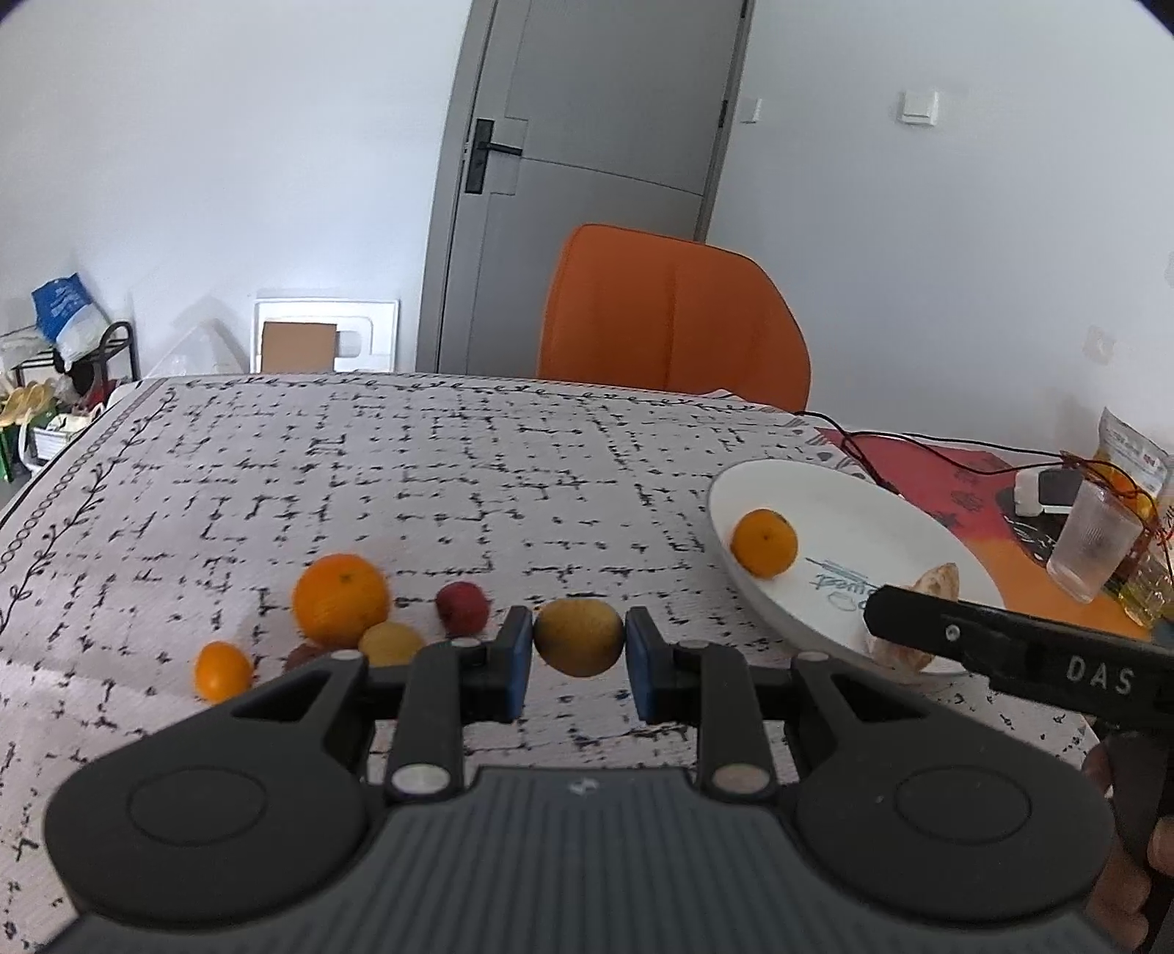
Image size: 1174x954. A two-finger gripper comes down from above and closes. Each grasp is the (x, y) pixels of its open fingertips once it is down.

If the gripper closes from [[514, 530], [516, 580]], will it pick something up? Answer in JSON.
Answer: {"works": false, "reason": "misses"}

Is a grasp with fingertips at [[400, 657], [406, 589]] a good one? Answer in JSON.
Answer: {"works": false, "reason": "misses"}

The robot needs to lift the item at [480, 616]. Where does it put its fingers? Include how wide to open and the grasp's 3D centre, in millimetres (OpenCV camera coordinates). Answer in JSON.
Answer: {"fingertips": [[457, 662], [471, 572]], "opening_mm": 58, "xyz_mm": [-52, 54, 232]}

